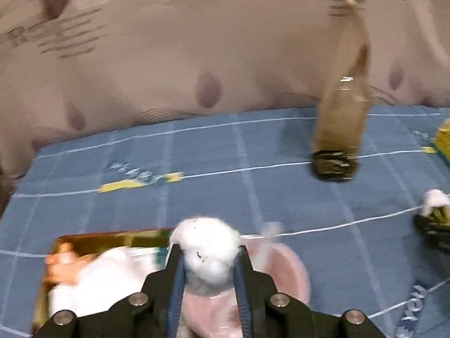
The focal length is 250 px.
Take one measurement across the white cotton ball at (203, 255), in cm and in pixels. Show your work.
True span ≈ 3.7 cm
Opposite edges: (200, 294), (206, 217)
Span in the image = √((206 − 200)² + (294 − 217)²) = 77 px
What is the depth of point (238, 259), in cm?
10.5
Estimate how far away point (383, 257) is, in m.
0.243
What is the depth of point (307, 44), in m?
0.386
